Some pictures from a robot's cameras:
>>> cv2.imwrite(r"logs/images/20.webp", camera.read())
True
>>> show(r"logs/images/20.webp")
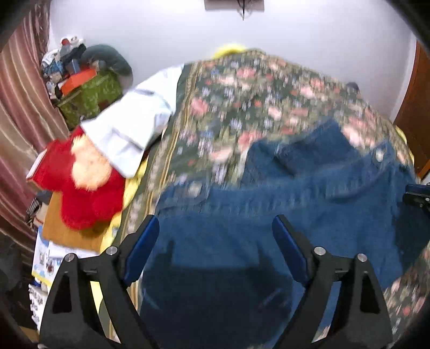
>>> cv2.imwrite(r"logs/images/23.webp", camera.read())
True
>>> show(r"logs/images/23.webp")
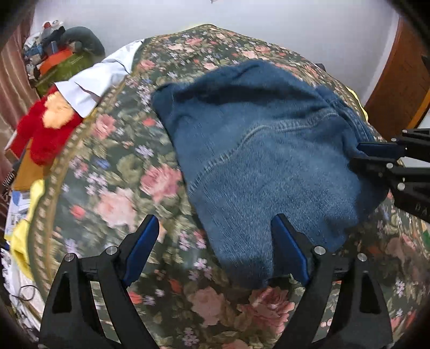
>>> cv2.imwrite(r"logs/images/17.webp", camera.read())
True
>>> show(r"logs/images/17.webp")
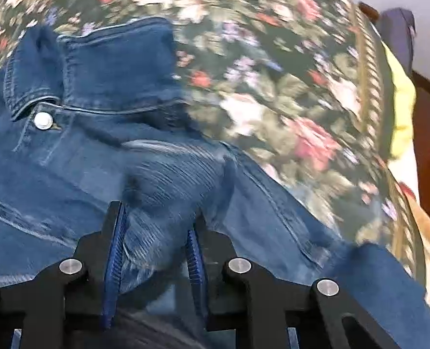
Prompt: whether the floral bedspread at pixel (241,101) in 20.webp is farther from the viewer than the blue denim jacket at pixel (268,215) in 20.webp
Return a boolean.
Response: true

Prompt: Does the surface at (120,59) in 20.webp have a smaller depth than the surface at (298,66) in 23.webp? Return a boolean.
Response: false

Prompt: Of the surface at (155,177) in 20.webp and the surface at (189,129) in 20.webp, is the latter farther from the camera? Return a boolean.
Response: true

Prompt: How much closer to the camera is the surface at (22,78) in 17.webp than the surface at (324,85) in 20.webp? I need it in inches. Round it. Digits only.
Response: 8

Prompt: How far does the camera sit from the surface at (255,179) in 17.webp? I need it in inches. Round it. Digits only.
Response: 9

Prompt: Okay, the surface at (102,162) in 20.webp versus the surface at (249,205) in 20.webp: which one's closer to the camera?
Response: surface at (249,205) in 20.webp

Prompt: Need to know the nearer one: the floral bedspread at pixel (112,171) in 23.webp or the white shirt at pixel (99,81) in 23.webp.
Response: floral bedspread

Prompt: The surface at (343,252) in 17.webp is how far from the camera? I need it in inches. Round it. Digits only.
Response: 8

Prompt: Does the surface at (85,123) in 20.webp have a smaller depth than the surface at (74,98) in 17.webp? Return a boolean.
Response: false

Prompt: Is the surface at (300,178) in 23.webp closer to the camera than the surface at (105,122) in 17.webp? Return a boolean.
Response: true

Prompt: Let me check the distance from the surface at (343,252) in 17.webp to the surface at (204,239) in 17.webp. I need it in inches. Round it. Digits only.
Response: 6

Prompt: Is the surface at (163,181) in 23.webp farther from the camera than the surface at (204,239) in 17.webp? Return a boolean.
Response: true

